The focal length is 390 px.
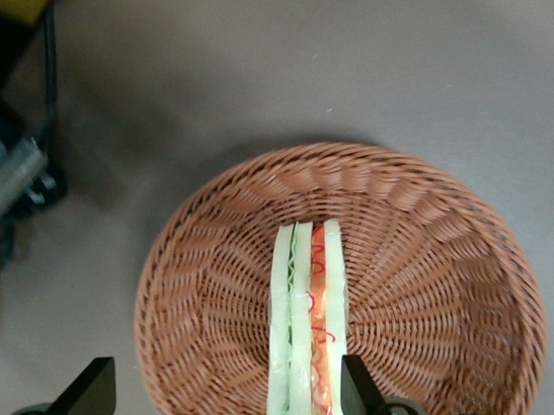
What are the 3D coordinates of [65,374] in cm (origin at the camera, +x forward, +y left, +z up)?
(37.6, 20.2, -15.9)

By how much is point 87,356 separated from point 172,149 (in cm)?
21.4

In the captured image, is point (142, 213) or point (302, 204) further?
point (142, 213)

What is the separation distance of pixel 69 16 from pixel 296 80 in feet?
0.63

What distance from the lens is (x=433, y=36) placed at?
0.958 ft

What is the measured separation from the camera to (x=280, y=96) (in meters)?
0.31

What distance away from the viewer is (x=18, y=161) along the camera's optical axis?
0.876 ft

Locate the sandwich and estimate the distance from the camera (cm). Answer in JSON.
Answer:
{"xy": [305, 323], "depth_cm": 24.9}

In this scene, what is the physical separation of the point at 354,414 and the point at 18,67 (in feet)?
1.18

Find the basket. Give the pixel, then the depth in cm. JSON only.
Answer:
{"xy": [211, 262], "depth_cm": 32.7}

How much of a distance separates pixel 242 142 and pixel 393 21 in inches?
5.81

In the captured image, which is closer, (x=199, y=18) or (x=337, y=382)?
(x=337, y=382)

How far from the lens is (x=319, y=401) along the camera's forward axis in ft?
0.73

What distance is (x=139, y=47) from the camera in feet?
1.04

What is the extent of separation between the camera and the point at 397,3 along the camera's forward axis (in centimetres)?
29.1

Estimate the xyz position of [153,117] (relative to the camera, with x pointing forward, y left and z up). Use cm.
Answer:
(32.5, 10.2, 7.4)

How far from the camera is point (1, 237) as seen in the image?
0.34 m

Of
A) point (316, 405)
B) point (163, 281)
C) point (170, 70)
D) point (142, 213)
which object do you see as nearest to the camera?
point (316, 405)

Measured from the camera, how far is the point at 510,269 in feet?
0.84
